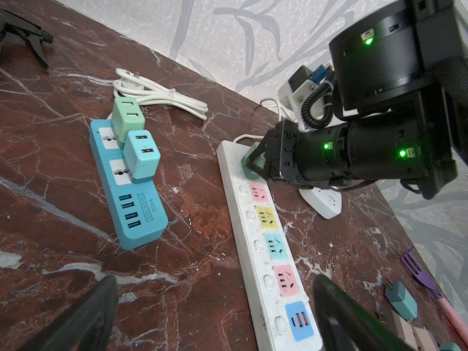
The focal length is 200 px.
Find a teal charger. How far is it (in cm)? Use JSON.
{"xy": [396, 293], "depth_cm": 37.6}
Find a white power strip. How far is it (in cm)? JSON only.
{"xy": [285, 327], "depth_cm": 22.6}
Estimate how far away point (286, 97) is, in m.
0.269
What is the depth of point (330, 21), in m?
0.494
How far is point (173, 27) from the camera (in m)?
0.487
